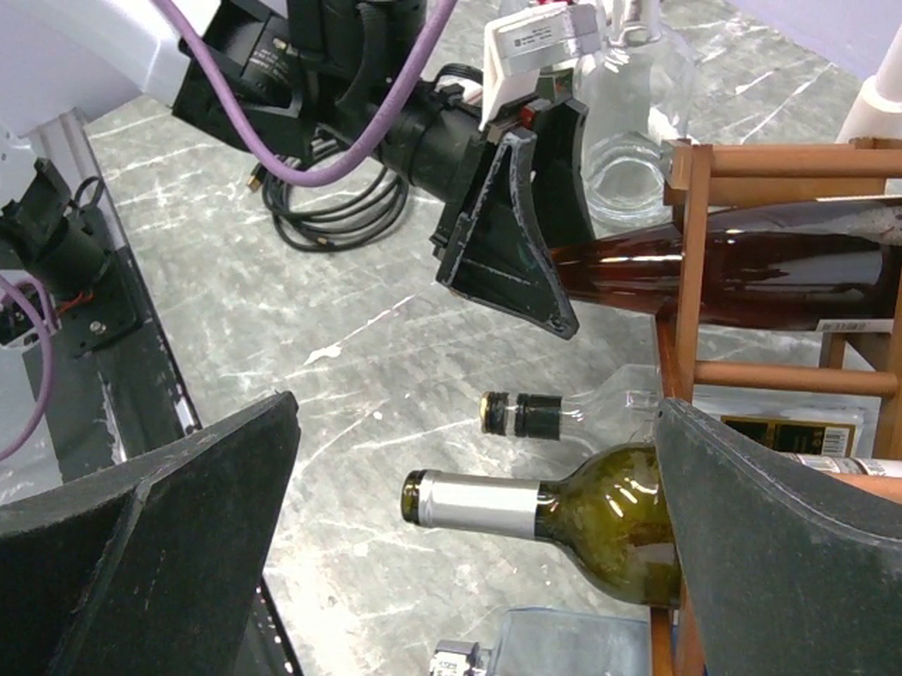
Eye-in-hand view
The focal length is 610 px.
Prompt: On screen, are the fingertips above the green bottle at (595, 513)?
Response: Yes

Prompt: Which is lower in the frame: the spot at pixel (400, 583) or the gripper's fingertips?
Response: The spot at pixel (400, 583)

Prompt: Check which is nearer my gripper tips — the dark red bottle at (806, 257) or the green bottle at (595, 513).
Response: The green bottle

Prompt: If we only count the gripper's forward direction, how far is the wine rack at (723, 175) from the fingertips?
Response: Approx. 6 inches

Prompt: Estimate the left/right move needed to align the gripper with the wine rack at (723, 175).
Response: 4 inches to the right

